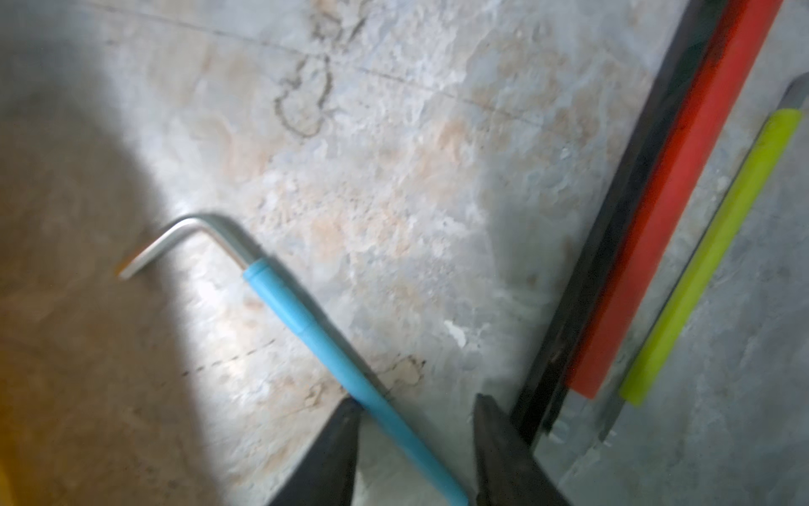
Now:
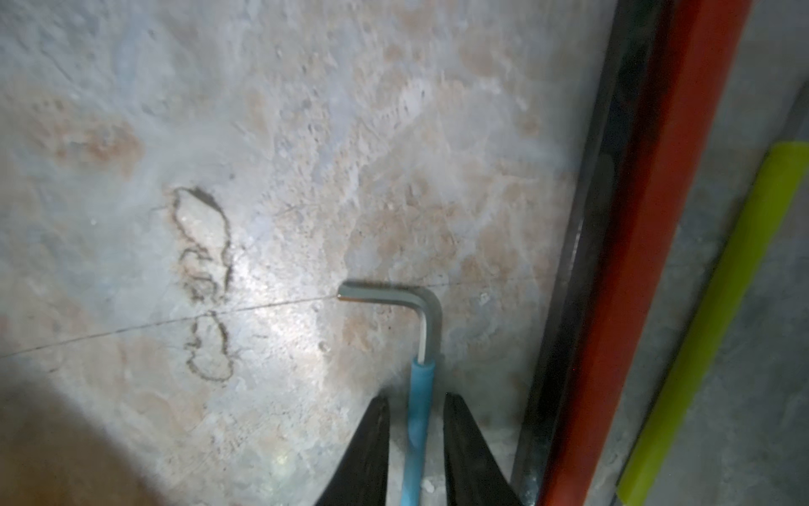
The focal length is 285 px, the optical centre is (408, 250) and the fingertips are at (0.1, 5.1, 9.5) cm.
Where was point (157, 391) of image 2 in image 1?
[225, 120]
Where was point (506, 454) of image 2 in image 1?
[540, 323]
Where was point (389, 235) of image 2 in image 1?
[510, 58]
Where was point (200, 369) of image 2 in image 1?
[285, 113]
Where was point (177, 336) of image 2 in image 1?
[278, 66]
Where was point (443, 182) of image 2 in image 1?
[563, 33]
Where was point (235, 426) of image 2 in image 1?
[294, 197]
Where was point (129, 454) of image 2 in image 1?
[152, 186]
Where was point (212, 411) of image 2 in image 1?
[276, 168]
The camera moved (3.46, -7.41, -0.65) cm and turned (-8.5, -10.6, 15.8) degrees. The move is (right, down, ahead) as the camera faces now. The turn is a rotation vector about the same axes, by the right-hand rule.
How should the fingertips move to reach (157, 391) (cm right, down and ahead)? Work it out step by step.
In image 1: (225, 120)
Lens distortion: small
Without the rotation = (225, 120) rotated by (8.5, 10.6, -15.8) degrees = (251, 130)
Shift in y = 130 − 391 = -261 px
Pixels from centre = 130 − 250 = -120 px
Depth = (focal length × move down − pixels from centre × move ahead) ÷ shift = (285 × (-7.41) − (-120) × (-0.65)) ÷ (-261) = (-2111.85 − 78) ÷ (-261) = -2189.85 ÷ (-261) = 8.4 cm
Right of the camera ≈ -7.5 cm
Down from the camera ≈ 3.9 cm
From the fingertips = (right, down, depth) − fingertips = (-7.5, 3.9, 8.4) − (0.1, 5.1, 9.5) = (-7.6, -1.2, -1.1) cm
Between the fingers? no
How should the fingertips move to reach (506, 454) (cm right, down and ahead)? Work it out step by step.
In image 1: (540, 323)
Lens distortion: small
Without the rotation = (540, 323) rotated by (8.5, 10.6, -15.8) degrees = (618, 236)
Shift in y = 236 − 454 = -218 px
Pixels from centre = 236 − 250 = -14 px
Depth = (focal length × move down − pixels from centre × move ahead) ÷ shift = (285 × (-7.41) − (-14) × (-0.65)) ÷ (-218) = (-2111.85 − 9.1) ÷ (-218) = -2120.95 ÷ (-218) = 9.7 cm
Right of the camera ≈ 3.3 cm
Down from the camera ≈ 6.5 cm
From the fingertips = (right, down, depth) − fingertips = (3.3, 6.5, 9.7) − (0.1, 5.1, 9.5) = (3.2, 1.4, 0.2) cm
Between the fingers? maybe
